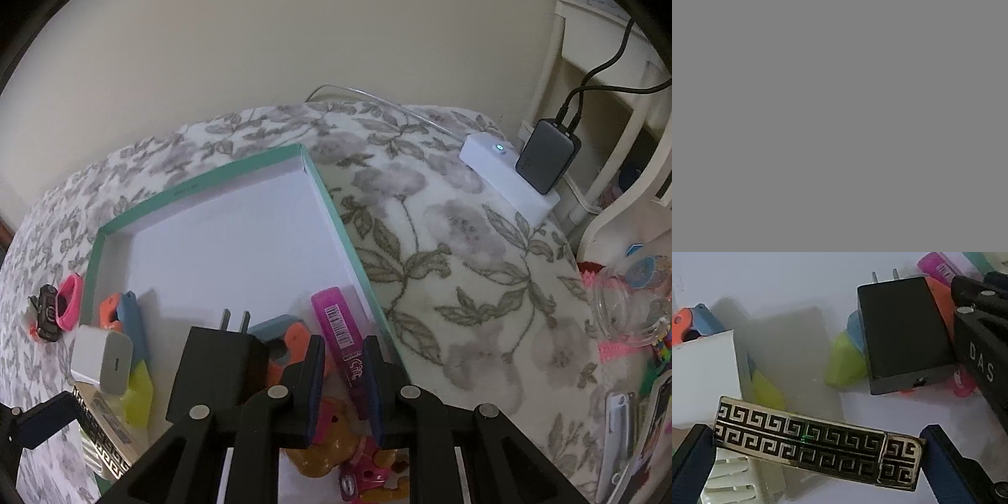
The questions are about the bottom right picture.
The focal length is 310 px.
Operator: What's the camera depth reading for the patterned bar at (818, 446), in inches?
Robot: 4 in
